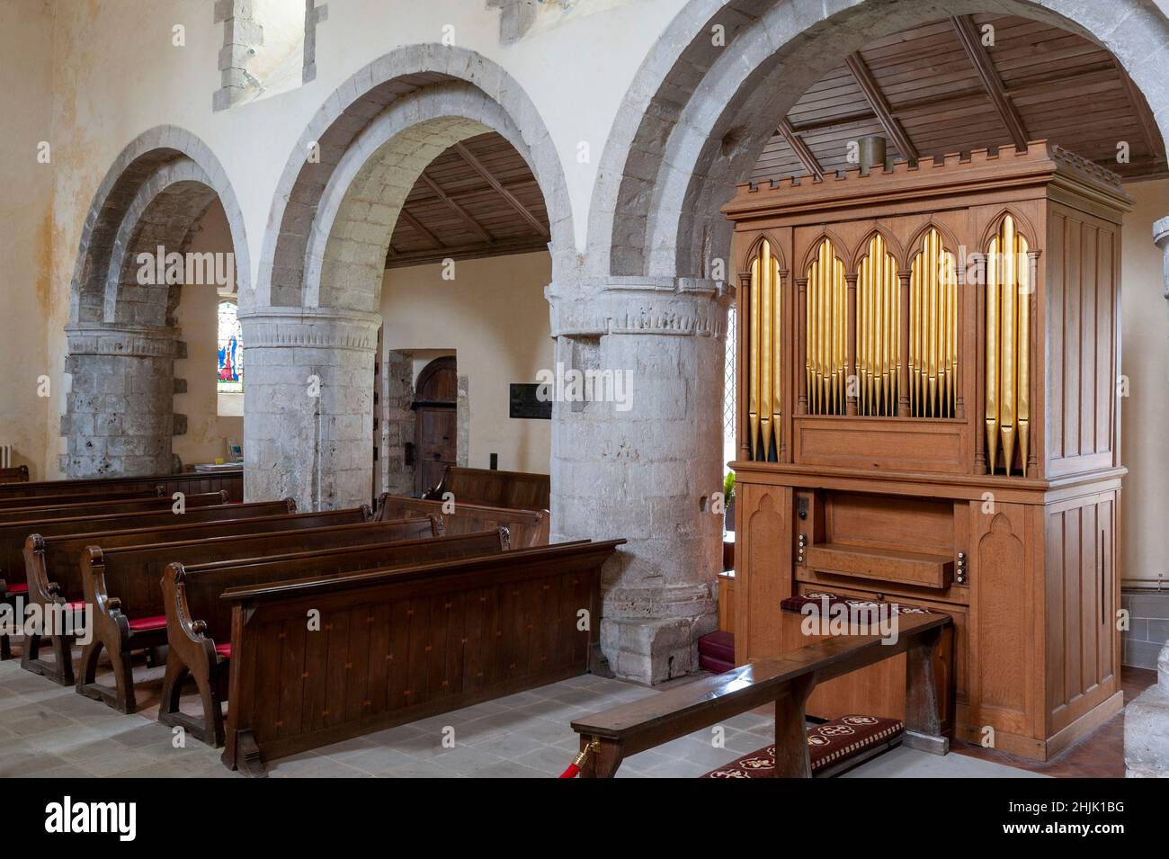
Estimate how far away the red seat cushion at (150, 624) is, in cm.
539.5
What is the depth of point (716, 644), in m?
5.922
